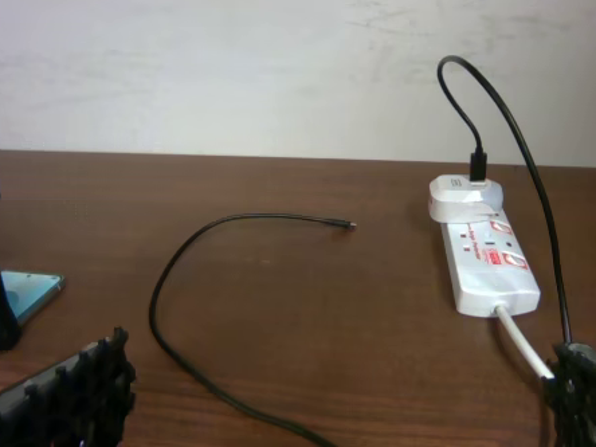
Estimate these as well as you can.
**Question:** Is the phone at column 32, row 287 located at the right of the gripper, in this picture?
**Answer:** no

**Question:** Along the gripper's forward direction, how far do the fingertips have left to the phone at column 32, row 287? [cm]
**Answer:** 22.9

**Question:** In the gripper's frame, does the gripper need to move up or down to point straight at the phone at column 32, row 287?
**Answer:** down

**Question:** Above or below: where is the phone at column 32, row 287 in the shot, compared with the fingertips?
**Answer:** above

